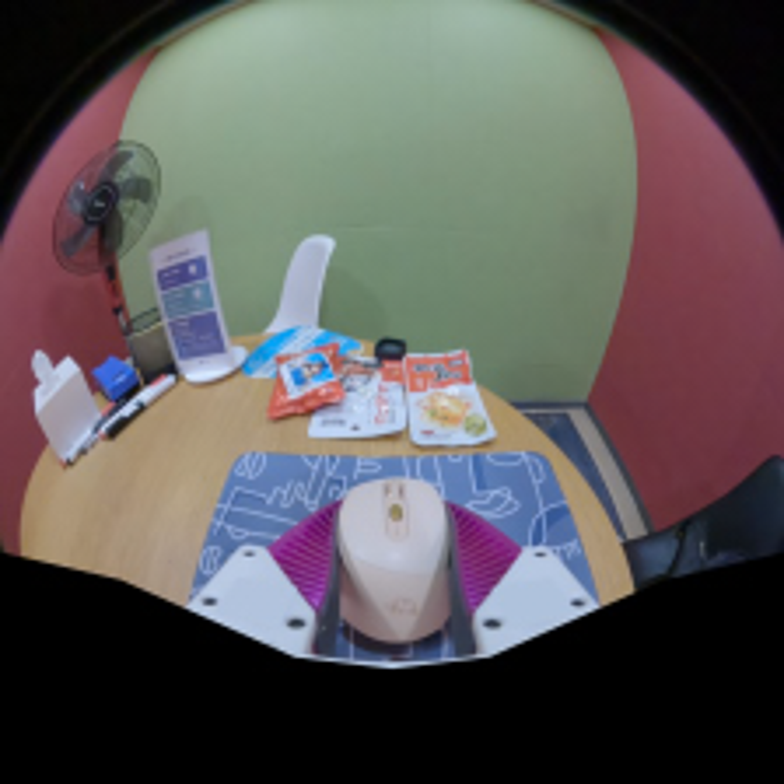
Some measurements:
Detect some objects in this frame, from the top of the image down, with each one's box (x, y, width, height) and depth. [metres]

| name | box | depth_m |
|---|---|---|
| white sign stand | [150, 231, 98, 154] | 0.312 |
| white plastic chair | [262, 234, 74, 98] | 0.781 |
| blue plastic packet | [242, 326, 118, 52] | 0.464 |
| orange snack packet | [266, 343, 80, 77] | 0.324 |
| white orange food packet | [402, 350, 95, 94] | 0.327 |
| white orange food packet | [308, 357, 98, 81] | 0.328 |
| blue patterned mat | [189, 452, 409, 210] | 0.233 |

